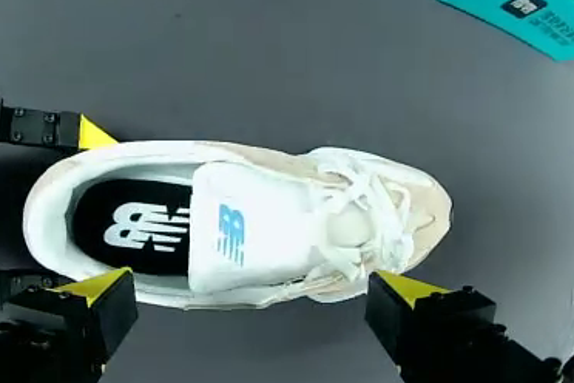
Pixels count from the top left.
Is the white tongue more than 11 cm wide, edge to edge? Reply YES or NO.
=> NO
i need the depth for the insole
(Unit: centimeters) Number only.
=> 18.7
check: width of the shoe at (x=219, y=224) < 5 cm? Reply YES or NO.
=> NO
